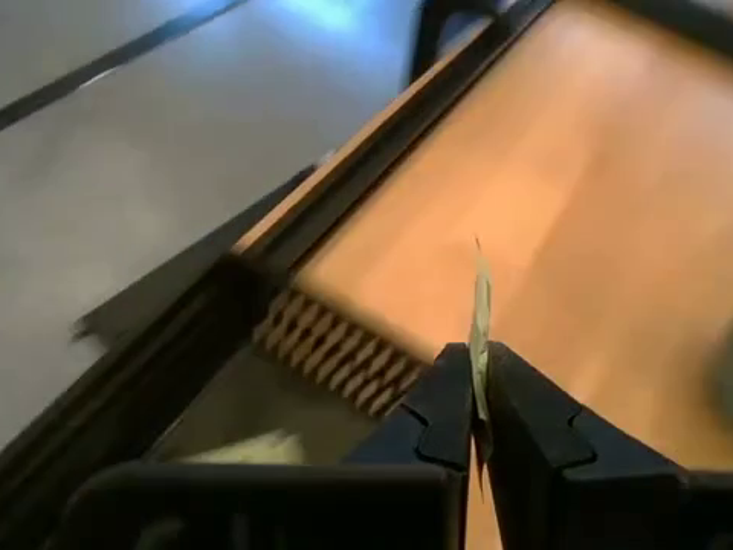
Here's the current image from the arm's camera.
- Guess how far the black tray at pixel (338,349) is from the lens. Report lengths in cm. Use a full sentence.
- The camera sees the black tray at pixel (338,349) at a depth of 20.5 cm.
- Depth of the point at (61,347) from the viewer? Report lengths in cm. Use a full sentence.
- The point at (61,347) lies at roughly 110.0 cm from the camera.
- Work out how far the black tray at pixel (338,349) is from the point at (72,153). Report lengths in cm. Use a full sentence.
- A straight line from the black tray at pixel (338,349) to the point at (72,153) would be 150.8 cm long.
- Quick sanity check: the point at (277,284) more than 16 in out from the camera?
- No
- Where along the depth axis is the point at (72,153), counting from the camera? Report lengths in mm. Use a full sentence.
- The depth of the point at (72,153) is 1436 mm.
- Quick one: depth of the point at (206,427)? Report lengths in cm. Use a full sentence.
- The estimated depth of the point at (206,427) from the camera is 21.3 cm.
